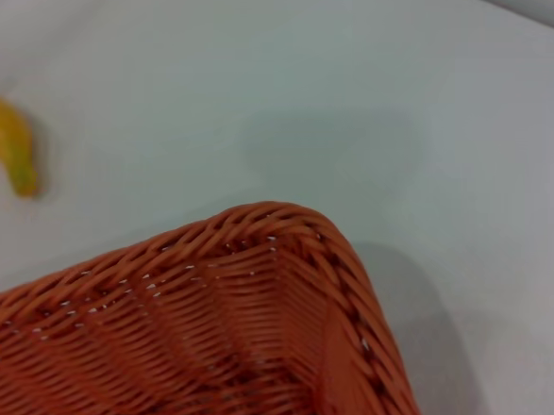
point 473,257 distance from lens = 29.2 centimeters
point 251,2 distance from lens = 38.8 centimeters
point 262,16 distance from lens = 38.1 centimeters
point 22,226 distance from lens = 33.9 centimeters
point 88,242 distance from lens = 32.8 centimeters
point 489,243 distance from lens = 29.4 centimeters
